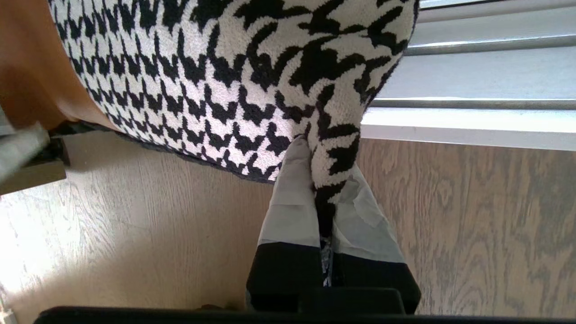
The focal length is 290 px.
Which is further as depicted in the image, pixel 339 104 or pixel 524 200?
pixel 524 200

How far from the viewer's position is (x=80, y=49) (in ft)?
0.601

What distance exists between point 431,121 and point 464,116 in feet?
0.080

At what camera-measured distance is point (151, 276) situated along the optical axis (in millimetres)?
608

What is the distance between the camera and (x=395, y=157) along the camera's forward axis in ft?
1.088

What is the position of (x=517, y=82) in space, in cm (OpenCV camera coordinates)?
(17.0, -5.9, 21.1)

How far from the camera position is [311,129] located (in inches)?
4.46

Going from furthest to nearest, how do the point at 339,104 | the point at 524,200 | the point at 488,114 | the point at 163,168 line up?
the point at 163,168 > the point at 524,200 > the point at 488,114 > the point at 339,104

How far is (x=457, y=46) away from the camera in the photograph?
0.728 ft

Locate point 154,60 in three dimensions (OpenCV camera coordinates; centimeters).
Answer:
(-7.1, -5.4, 15.2)

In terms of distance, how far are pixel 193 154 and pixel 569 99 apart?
0.864 ft

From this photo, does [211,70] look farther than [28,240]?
No

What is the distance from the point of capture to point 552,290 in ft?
0.966

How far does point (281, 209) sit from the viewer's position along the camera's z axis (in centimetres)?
9.4

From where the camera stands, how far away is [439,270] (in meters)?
0.340

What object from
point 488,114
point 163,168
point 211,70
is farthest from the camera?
point 163,168

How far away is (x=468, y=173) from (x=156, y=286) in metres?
0.617

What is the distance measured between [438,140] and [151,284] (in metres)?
0.632

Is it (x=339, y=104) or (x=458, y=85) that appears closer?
(x=339, y=104)

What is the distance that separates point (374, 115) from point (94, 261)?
761 mm

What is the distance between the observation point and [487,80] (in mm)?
219

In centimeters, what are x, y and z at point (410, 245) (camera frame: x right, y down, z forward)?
(14.8, 10.2, 34.9)

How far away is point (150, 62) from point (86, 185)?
24.25 inches
